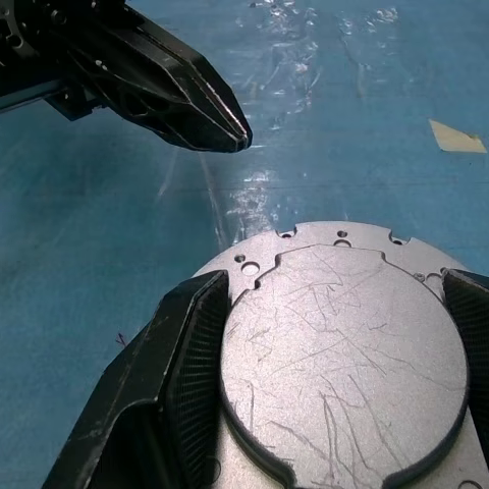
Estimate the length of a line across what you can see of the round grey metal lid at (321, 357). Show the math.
Actual span ~ 4.8 cm
Opposite edges: (221, 365), (462, 347)
Span in the image = sqrt((462 - 221)**2 + (365 - 347)**2) = 242 px
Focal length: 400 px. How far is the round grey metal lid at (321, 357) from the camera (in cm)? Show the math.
Depth = focal length * actual span / span in the image = 400 * 4.8 / 242 = 7.9 cm
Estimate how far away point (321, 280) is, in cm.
9.3
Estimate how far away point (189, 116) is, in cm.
12.4
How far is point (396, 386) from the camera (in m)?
0.075
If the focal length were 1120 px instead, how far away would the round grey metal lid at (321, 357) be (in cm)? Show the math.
Depth = focal length * actual span / span in the image = 1120 * 4.8 / 242 = 22.2 cm
